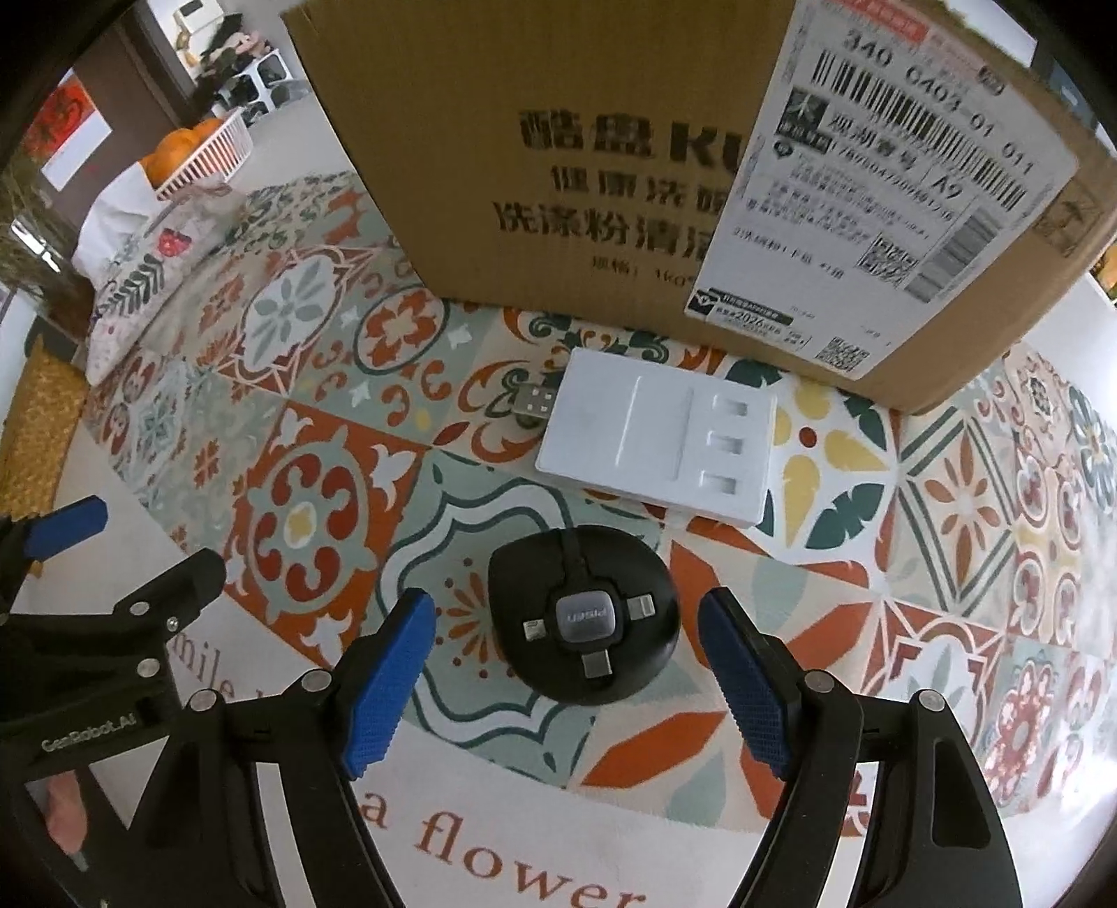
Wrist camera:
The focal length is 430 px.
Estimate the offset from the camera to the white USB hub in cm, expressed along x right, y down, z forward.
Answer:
(3.1, -1.5, 13.7)
